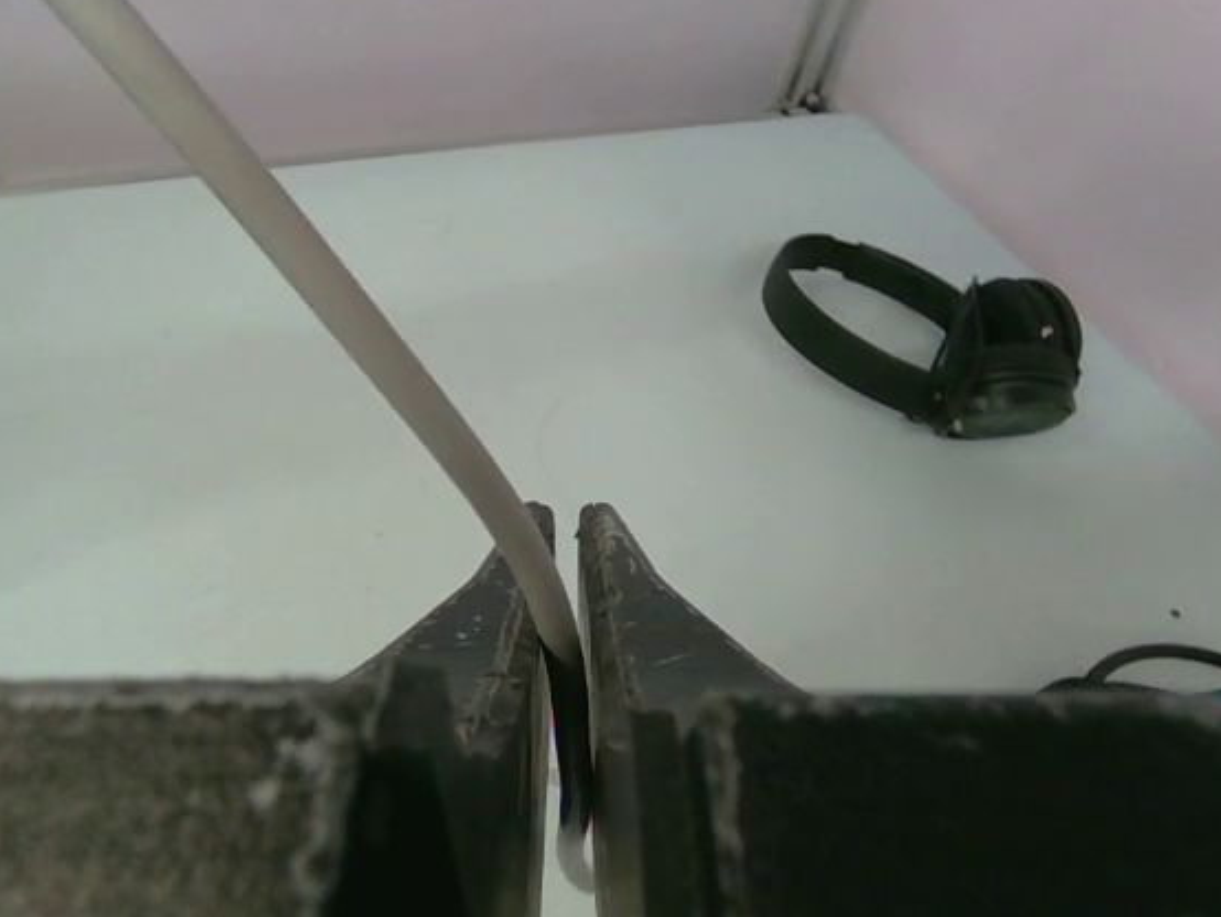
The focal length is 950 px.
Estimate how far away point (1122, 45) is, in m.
0.569
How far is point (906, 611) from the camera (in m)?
0.432
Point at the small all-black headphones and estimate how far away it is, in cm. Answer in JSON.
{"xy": [997, 382], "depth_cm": 46.7}
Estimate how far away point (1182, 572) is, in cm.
48.0
